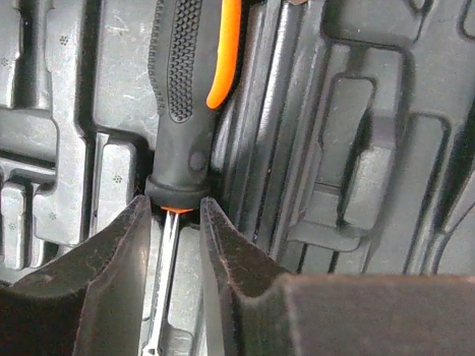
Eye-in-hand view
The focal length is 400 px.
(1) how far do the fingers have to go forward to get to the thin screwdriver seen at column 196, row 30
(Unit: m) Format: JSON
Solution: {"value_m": 0.031}
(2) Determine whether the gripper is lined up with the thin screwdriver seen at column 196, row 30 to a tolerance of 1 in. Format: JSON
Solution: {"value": false}
